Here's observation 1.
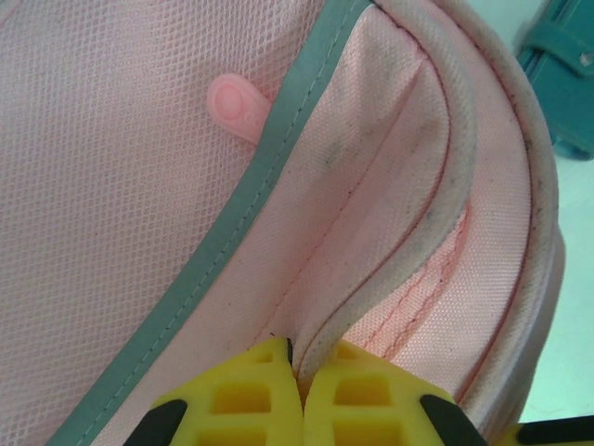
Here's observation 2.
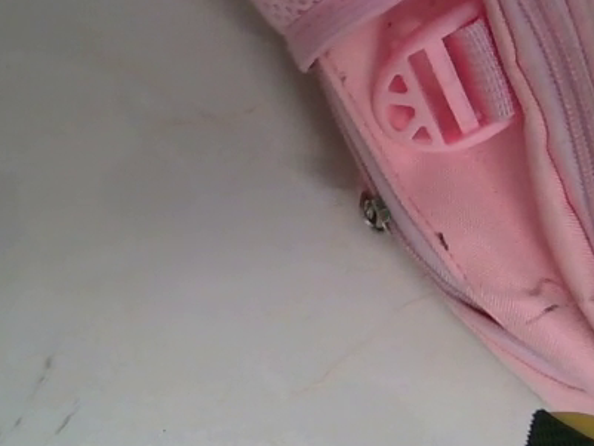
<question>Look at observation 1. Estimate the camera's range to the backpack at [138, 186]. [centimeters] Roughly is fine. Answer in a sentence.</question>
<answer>The distance between the lens and the backpack at [138, 186] is 11 cm.</answer>
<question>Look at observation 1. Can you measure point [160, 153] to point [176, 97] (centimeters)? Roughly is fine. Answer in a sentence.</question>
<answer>As the crow flies, point [160, 153] to point [176, 97] is 2 cm.</answer>
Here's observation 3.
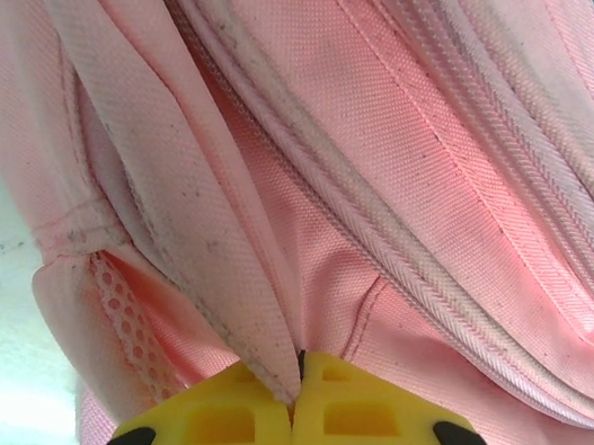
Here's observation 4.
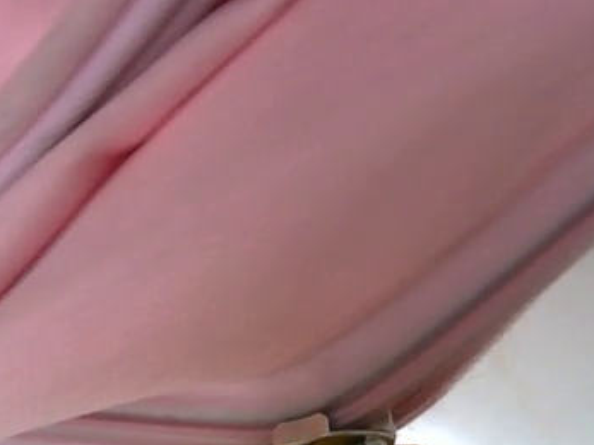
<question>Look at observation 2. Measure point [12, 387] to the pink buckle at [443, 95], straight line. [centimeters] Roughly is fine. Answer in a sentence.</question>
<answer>The segment joining point [12, 387] and the pink buckle at [443, 95] has a length of 13 cm.</answer>
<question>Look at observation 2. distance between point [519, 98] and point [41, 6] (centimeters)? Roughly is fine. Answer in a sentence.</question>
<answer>Point [519, 98] and point [41, 6] are 12 cm apart.</answer>
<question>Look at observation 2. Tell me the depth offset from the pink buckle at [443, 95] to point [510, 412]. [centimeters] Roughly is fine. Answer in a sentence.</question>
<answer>The depth of point [510, 412] minus the depth of the pink buckle at [443, 95] comes out to 8 cm.</answer>
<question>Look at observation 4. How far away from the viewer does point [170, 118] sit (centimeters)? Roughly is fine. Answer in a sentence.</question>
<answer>Point [170, 118] appears at a camera distance of 14 cm.</answer>
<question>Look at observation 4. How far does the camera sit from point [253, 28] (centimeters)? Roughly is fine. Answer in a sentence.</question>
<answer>The distance from the camera to point [253, 28] is 14 cm.</answer>
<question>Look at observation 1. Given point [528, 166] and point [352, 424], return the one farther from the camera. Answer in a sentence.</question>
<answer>Given point [528, 166] and point [352, 424], the farther one from the lens is point [528, 166].</answer>
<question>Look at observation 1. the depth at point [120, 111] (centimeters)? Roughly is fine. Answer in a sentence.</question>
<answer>The camera sees point [120, 111] at a depth of 11 cm.</answer>
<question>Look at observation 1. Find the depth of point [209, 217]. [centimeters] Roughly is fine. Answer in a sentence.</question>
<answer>Point [209, 217] has a depth from the camera of 11 cm.</answer>
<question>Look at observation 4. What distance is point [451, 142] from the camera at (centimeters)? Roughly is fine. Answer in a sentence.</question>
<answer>The distance between the lens and point [451, 142] is 13 cm.</answer>
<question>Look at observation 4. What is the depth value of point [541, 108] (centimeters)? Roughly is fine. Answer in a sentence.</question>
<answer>The range from the camera to point [541, 108] is 12 cm.</answer>
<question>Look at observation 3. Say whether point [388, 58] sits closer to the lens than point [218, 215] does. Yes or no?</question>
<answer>No.</answer>
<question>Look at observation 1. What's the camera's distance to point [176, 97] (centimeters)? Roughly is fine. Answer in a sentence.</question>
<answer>Relative to the camera, point [176, 97] sits at a depth of 11 cm.</answer>
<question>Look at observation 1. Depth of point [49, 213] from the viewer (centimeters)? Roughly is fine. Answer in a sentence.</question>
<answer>Point [49, 213] sits 11 cm from the camera.</answer>
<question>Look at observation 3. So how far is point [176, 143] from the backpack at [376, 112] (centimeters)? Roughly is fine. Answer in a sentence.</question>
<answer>Measured point to point, point [176, 143] and the backpack at [376, 112] are 7 cm apart.</answer>
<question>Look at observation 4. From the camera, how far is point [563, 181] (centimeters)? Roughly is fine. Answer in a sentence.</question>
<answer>Point [563, 181] lies at roughly 13 cm from the camera.</answer>
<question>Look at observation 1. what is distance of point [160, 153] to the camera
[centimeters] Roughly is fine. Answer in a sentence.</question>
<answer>The distance from the camera to point [160, 153] comes out to 11 cm.</answer>
